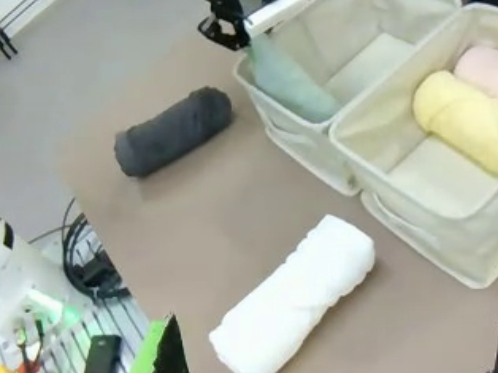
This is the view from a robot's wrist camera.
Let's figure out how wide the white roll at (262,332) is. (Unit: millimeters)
~74 mm
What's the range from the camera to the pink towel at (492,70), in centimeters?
~71.9 cm
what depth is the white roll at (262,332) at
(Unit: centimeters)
~61.7 cm
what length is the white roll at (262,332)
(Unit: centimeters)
~21.3 cm
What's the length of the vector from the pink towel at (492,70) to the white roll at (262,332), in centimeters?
~43.2 cm
